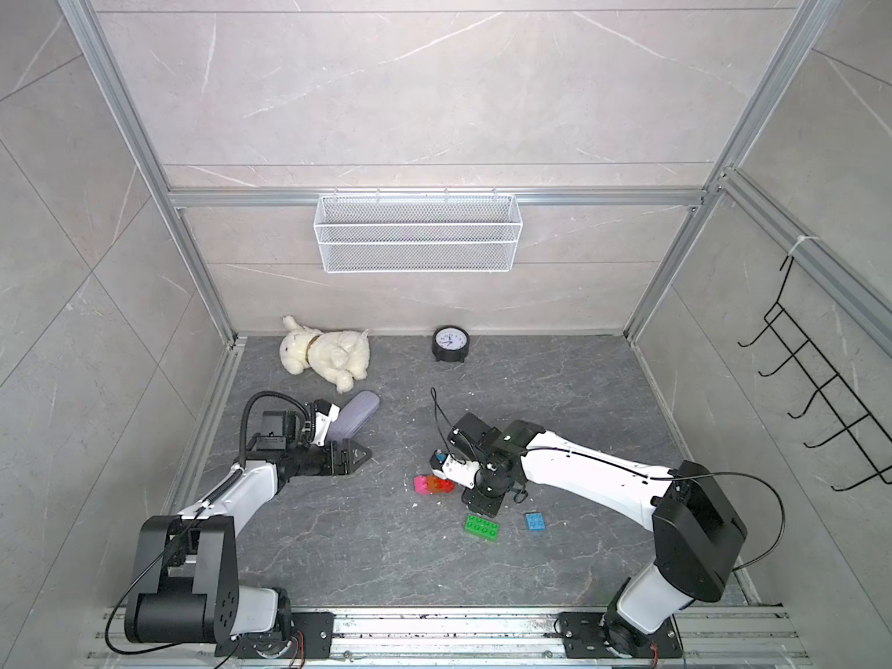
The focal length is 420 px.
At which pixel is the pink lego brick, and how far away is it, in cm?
(420, 484), 90.4 cm
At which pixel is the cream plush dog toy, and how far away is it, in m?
(340, 357), 1.032 m
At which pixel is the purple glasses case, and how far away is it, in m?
(353, 414), 1.019 m
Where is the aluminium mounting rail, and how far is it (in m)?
(380, 652), 0.744 m
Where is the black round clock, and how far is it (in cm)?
(451, 343), 117.4 cm
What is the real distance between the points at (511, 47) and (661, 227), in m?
0.551
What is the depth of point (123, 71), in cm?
76.6
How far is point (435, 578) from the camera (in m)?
0.816
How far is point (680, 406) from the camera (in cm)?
109.5
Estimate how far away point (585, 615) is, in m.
0.768
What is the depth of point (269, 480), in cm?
62.6
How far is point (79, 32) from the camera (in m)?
0.699
